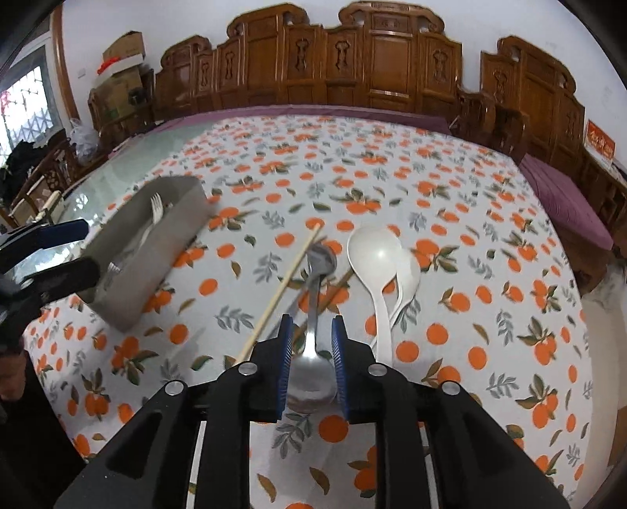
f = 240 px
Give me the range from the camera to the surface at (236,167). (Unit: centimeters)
39.0 centimeters
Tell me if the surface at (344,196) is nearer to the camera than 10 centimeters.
no
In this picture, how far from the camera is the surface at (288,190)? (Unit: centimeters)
32.6 centimeters
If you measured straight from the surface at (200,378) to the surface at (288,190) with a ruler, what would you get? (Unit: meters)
0.260 meters
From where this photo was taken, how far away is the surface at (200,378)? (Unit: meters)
0.168 meters
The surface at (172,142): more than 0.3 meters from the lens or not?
yes
